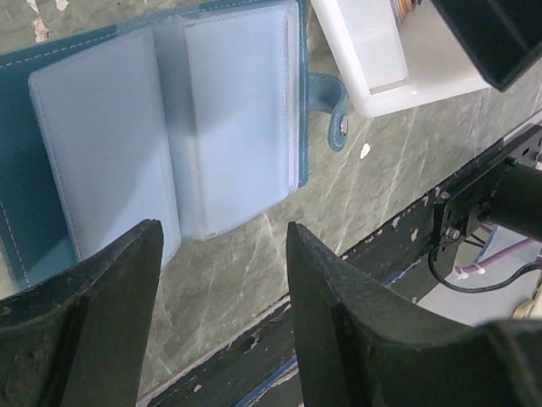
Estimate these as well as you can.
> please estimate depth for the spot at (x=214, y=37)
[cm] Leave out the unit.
16.7
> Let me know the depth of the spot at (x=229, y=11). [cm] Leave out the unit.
17.1
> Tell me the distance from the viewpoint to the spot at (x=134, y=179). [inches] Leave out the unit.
6.6
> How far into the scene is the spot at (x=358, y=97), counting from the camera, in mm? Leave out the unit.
216
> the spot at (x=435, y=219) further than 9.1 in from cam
Yes
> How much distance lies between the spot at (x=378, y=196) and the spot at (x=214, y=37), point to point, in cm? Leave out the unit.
19.8
